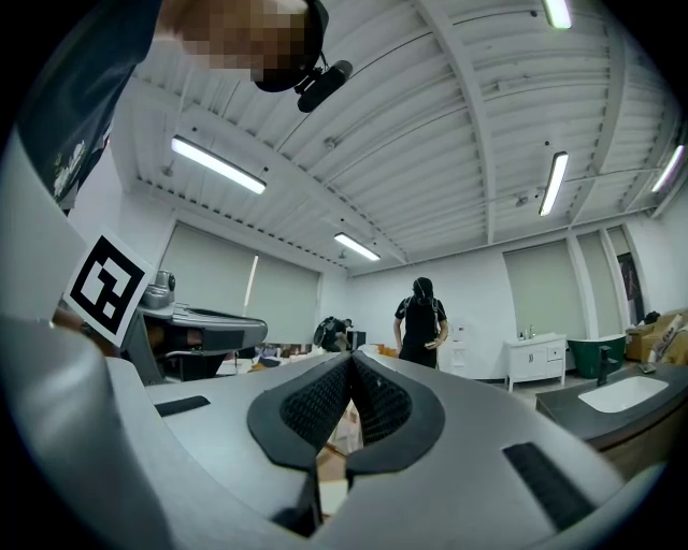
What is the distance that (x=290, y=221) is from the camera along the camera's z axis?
106.15 inches

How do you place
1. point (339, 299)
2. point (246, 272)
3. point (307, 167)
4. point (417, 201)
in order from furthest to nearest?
1. point (339, 299)
2. point (246, 272)
3. point (417, 201)
4. point (307, 167)

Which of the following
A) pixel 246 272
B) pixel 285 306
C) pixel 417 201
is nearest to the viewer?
pixel 417 201

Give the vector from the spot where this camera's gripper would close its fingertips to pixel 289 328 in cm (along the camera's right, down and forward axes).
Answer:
(-141.2, 116.5, 327.5)

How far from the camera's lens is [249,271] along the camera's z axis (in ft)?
9.828

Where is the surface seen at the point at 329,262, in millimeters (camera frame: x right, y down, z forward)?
(-636, -299, 4300)

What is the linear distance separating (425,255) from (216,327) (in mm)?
3694

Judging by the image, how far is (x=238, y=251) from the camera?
287.2 cm

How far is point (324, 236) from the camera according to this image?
3.162 metres

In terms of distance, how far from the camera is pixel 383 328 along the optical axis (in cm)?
368.0

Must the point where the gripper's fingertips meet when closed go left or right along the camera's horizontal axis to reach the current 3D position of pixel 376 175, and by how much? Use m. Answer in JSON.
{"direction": "right", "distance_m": 0.284}

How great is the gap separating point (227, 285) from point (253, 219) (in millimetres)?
1344

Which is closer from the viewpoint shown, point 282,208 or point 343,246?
point 282,208

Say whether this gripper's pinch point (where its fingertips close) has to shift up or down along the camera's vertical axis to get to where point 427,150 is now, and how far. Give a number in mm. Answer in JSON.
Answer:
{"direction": "up", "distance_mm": 1321}

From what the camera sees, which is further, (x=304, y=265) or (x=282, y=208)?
(x=304, y=265)

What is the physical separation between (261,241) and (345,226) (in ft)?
5.876

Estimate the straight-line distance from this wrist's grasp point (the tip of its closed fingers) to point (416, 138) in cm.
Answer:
187.8

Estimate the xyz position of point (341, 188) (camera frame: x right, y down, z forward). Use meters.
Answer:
(-0.155, -1.105, 1.951)

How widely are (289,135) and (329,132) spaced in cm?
41.0

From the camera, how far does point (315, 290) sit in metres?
4.038

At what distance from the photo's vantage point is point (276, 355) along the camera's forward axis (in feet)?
9.394

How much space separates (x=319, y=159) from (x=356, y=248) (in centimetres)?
153.1

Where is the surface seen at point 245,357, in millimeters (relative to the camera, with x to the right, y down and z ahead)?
(-1874, 1455, 2335)

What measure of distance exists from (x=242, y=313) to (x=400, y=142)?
363.3cm

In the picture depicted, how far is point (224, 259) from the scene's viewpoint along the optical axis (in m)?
2.668

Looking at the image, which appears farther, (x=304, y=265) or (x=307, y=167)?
(x=304, y=265)

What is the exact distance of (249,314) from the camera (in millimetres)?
2841
